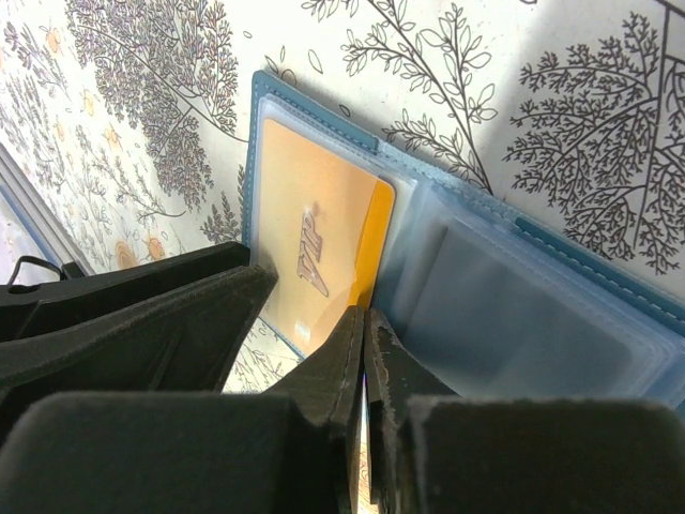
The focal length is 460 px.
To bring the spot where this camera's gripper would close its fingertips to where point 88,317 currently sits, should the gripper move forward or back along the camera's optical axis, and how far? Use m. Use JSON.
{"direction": "forward", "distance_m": 0.021}

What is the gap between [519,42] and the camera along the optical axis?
0.097 metres

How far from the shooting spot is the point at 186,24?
0.181 m

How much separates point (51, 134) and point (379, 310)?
30.6 centimetres

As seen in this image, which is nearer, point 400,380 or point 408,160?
point 400,380

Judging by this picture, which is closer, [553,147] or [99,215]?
[553,147]

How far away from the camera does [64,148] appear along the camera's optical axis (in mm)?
329

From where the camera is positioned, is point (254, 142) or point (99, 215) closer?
point (254, 142)

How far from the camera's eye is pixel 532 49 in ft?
0.315

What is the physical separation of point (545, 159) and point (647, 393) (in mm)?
56

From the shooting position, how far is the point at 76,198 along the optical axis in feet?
1.140

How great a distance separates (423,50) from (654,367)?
90 millimetres

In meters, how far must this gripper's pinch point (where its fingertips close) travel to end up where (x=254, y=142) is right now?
0.075

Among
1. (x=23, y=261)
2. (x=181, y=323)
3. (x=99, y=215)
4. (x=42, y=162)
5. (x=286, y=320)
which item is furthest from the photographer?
(x=23, y=261)

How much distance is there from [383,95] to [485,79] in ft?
0.101

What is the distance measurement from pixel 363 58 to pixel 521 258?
0.227ft

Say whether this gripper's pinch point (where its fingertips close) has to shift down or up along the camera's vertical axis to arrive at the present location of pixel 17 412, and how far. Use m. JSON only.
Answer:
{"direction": "down", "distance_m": 0.026}

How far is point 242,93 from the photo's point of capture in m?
0.170

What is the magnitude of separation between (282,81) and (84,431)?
13.8 cm

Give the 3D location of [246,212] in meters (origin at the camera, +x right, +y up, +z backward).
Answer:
(-0.038, 0.018, -0.188)

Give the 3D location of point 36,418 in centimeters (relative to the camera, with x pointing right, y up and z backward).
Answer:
(-2.2, -1.2, -3.4)

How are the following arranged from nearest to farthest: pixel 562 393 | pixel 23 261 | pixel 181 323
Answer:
pixel 562 393 → pixel 181 323 → pixel 23 261

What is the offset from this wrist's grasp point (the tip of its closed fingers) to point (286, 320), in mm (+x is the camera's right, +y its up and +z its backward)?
(-30, -6, -39)

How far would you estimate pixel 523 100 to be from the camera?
100 millimetres

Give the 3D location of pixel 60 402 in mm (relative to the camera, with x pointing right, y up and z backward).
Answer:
(-21, -11, -35)

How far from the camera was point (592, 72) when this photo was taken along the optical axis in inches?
3.52

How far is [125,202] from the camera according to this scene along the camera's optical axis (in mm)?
283
